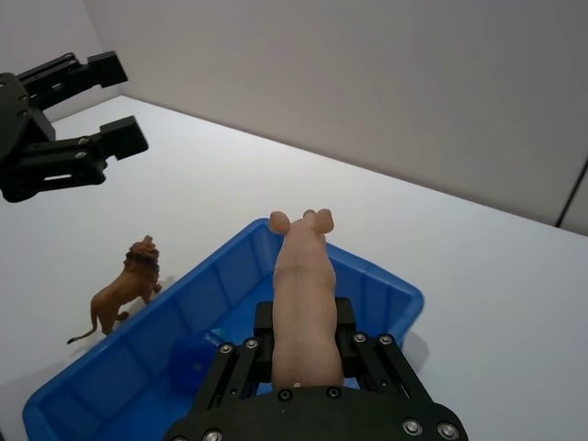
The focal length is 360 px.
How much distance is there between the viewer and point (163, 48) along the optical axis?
2.289 ft

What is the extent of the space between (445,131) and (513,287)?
0.199m

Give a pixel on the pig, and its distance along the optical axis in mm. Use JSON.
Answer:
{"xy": [301, 276], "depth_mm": 159}

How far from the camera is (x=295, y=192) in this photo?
1.688 ft

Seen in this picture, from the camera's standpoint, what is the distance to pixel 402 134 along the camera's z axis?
48.3 cm

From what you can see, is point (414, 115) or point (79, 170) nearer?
point (79, 170)

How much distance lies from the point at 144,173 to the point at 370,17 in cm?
41.5

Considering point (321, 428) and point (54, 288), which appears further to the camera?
point (54, 288)

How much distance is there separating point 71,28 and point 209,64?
36.9 cm

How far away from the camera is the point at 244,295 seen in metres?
0.375

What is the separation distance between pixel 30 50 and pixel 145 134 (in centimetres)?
29.8

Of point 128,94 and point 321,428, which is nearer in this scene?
point 321,428

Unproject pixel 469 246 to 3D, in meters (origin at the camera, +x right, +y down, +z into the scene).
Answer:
(0.198, 0.029, 0.401)

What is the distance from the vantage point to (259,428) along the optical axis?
9.9 cm

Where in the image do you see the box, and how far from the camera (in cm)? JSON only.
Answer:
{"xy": [387, 277], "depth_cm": 28.9}

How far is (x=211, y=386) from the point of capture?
125mm

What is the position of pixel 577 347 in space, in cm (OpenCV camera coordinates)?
(24.0, 10.7, 30.2)

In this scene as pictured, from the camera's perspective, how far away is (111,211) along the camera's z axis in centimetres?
53.1

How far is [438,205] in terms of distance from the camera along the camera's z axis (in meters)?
0.459

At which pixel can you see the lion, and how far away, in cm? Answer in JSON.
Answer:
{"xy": [123, 288], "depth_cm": 35.2}
